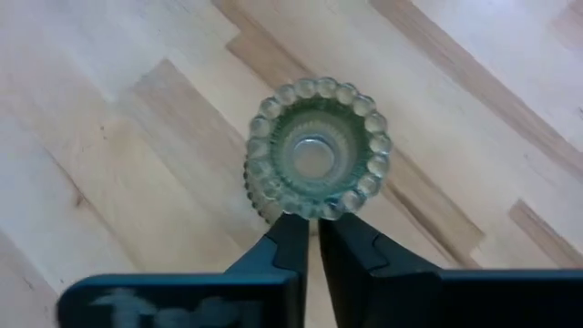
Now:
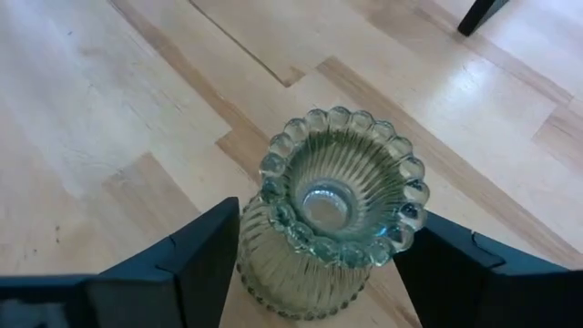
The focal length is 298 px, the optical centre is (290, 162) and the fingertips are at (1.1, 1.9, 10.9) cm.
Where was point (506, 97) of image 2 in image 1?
out of view
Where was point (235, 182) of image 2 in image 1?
[247, 84]
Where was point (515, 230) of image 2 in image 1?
[507, 120]
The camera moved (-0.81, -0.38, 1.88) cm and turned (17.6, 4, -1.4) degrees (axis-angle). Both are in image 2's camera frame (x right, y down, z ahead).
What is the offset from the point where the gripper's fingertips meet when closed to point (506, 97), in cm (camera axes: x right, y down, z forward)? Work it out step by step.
In image 1: out of view, so can't triangulate
Depth ≈ 19.4 cm
Right of the camera ≈ 14.2 cm
Down from the camera ≈ -4.3 cm
Offset = (right, down, depth) − fingertips = (14.2, -4.3, 19.4) − (1.1, 1.9, 10.9) = (13.1, -6.2, 8.5) cm
Between the fingers? no
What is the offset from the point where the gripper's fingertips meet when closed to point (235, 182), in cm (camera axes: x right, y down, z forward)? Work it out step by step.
In image 1: (247, 84)
Lens distortion: small
Corrected for the turn = (247, 84) rotated by (-17.6, -4, 1.4) degrees = (228, 176)
Parallax in x = 228 − 235 = -7 px, too small to triangulate
Depth ≈ 16.3 cm
Right of the camera = (x − centre x) × depth ÷ focal length = (235 − 290) × 16.3 ÷ 298 = -3.0 cm
Down from the camera = (y − centre y) × depth ÷ focal length = (182 − 162) × 16.3 ÷ 298 = 1.1 cm
Offset = (right, down, depth) − fingertips = (-3.0, 1.1, 16.3) − (1.1, 1.9, 10.9) = (-4.1, -0.8, 5.4) cm
Between the fingers? no
